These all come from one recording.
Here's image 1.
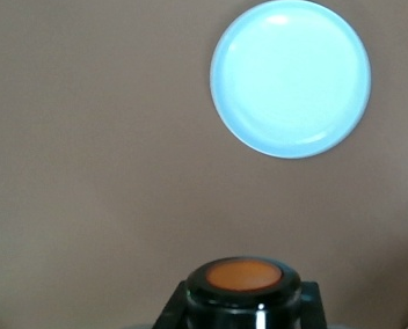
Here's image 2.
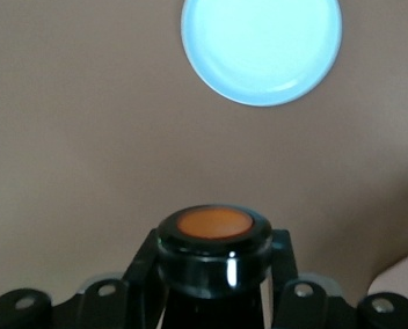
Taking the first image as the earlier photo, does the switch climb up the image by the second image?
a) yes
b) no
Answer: a) yes
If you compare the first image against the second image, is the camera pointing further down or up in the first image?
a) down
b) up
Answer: b) up
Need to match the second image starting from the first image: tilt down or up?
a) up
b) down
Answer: b) down
